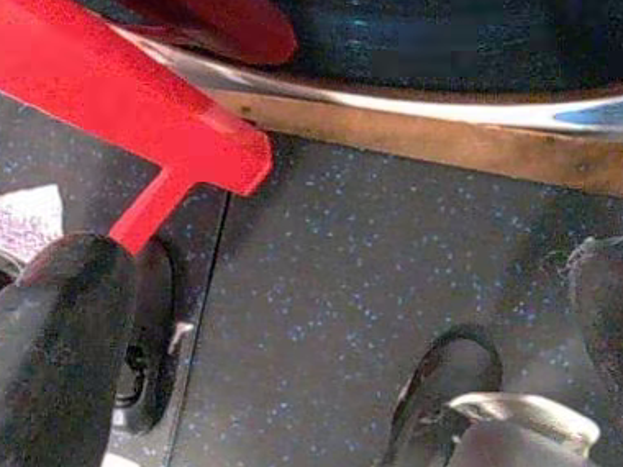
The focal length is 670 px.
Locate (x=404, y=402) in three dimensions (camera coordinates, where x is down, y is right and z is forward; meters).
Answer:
(0.151, 0.084, 0.583)

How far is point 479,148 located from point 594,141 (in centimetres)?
10.5

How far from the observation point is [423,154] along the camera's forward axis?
2.169 feet

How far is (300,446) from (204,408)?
0.102 metres

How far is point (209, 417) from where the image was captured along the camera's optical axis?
622 mm

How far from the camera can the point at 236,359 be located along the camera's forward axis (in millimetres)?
621

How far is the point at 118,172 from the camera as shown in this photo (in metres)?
0.651

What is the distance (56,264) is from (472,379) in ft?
1.712

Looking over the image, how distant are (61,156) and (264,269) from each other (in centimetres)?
25.2

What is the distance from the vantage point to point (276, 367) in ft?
2.016

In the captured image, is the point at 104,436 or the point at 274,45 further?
the point at 274,45

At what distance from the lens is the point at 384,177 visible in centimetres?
62.0

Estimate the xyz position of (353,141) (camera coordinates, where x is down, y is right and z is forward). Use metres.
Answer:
(-0.097, 0.044, 0.670)

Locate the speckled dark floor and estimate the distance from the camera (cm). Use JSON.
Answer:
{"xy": [358, 295], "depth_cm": 60.9}

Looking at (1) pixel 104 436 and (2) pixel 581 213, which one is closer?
(1) pixel 104 436

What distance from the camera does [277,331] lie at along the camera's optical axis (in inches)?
24.29

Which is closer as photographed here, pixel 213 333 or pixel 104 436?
pixel 104 436

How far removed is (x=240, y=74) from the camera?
60.6 cm
